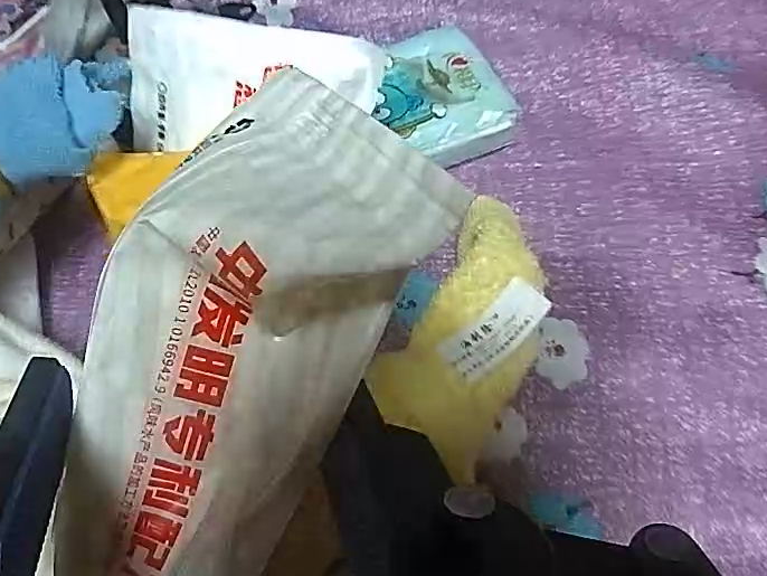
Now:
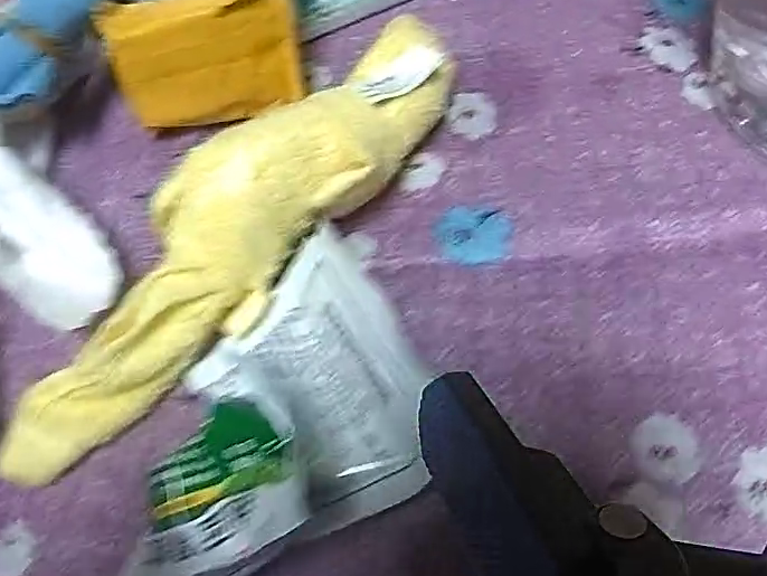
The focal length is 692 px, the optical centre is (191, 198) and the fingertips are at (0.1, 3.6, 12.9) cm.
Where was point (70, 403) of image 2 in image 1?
out of view
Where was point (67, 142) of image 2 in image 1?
[57, 276]
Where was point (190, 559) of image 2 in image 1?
out of view
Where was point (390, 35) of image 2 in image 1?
[479, 247]
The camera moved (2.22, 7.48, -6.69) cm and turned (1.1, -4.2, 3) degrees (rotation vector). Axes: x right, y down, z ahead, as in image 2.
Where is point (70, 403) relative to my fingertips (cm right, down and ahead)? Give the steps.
Same point in image 1: out of view, so can't triangulate
Depth: about 22.2 cm
Right of the camera: about -4.0 cm
Down from the camera: about 6.9 cm
From the fingertips = (right, down, depth) - fingertips = (-4.0, 6.9, 22.2) - (0.1, 3.6, 12.9) = (-4.1, 3.3, 9.3) cm
Between the fingers? no
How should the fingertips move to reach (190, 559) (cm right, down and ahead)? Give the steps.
Same point in image 1: out of view, so can't triangulate
Depth: about 17.1 cm
Right of the camera: about 0.0 cm
Down from the camera: about 9.9 cm
From the fingertips = (right, down, depth) - fingertips = (0.0, 9.9, 17.1) - (0.1, 3.6, 12.9) = (-0.1, 6.3, 4.2) cm
Between the fingers? no
